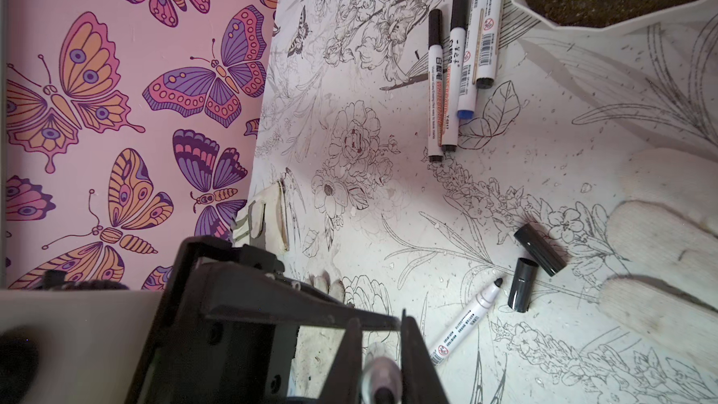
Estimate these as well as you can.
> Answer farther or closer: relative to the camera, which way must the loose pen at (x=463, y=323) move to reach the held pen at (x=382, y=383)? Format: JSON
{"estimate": "closer"}
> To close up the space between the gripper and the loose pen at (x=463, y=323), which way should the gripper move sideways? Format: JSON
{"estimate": "right"}
